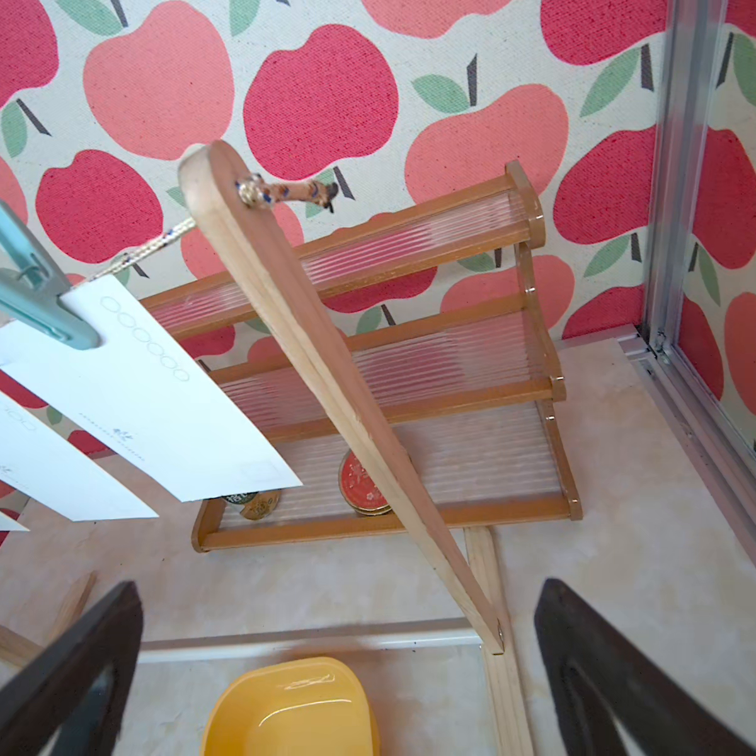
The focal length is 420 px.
Quick sanity check: is the teal-pinned postcard seen at x=147, y=399 closer than 20 cm to the end effector tips?

Yes.

